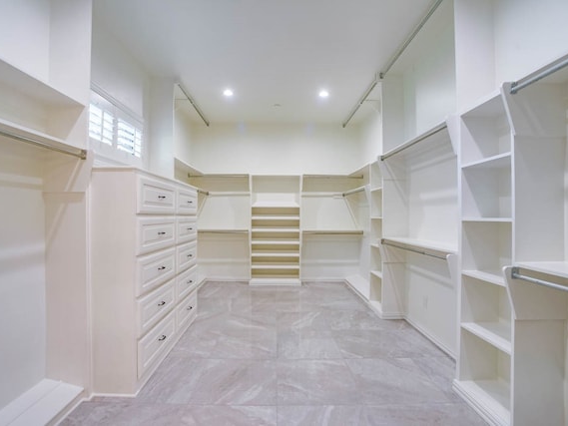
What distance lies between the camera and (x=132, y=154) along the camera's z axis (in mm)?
2460

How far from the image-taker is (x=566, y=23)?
1266mm

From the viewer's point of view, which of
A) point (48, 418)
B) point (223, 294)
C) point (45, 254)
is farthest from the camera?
point (223, 294)

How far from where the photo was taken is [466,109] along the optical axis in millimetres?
1523

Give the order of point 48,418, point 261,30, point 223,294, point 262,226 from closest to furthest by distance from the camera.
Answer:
1. point 48,418
2. point 261,30
3. point 223,294
4. point 262,226

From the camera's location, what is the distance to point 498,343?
136 centimetres

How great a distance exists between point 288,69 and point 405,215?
2153 mm

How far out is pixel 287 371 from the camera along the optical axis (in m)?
1.78

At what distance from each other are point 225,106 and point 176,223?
2258 millimetres

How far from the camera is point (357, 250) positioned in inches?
170

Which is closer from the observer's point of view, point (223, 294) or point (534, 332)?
point (534, 332)

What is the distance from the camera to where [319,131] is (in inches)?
170

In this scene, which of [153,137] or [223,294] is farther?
[223,294]

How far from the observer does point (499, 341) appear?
1367 millimetres

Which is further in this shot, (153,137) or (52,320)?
(153,137)

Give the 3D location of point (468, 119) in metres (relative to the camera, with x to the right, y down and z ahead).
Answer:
(1.21, -0.62, 1.58)

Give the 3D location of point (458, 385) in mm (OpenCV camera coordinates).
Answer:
(1162, 1153, 1598)

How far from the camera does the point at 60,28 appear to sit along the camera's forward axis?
4.85 ft

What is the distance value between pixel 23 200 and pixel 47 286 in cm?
57

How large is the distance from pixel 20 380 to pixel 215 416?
118 centimetres

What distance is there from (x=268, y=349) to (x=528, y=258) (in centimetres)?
189

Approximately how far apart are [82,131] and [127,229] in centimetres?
72

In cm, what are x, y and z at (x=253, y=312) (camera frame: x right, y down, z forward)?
(-39, 123, 285)
